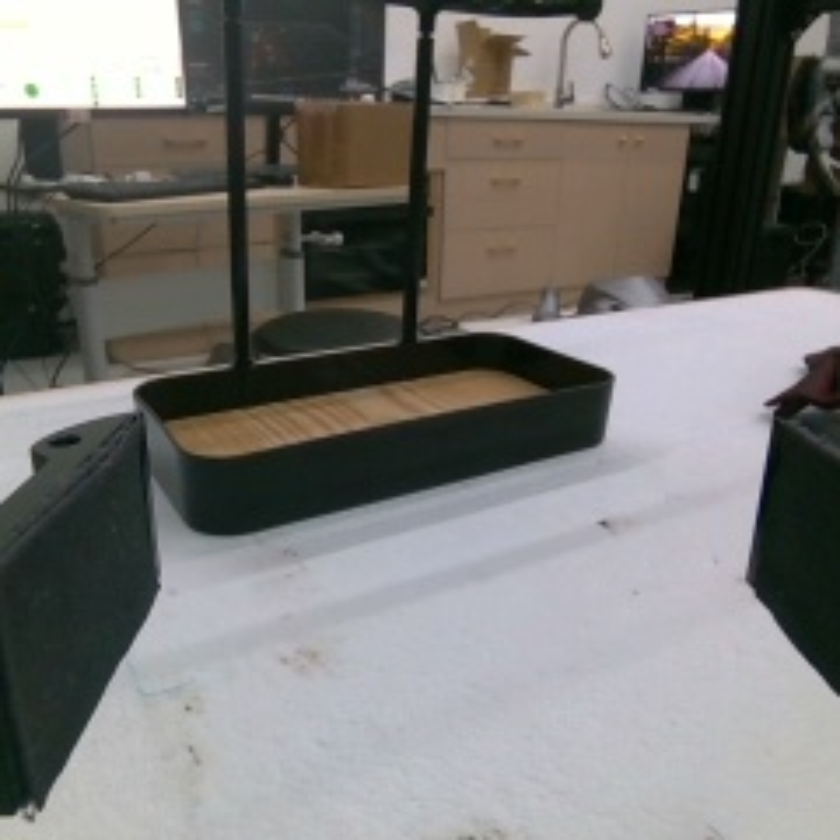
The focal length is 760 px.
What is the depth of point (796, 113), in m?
3.350
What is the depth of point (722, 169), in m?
1.443
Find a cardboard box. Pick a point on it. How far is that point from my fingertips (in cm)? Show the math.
Where the fingertips would meet: at (443, 469), depth ≈ 11.4 cm
Cardboard box: at (348, 131), depth ≈ 161.8 cm
Forward = object depth − fingertip depth = 161.8 − 11.4 = 150.4 cm
Right of the fingertips ≈ -7.4 cm
Down from the fingertips ≈ -62.2 cm
Straight-line distance = √(forward² + right² + down²) = √(150.4² + (-7.4)² + (-62.2)²) = 162.9 cm
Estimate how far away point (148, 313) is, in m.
1.871
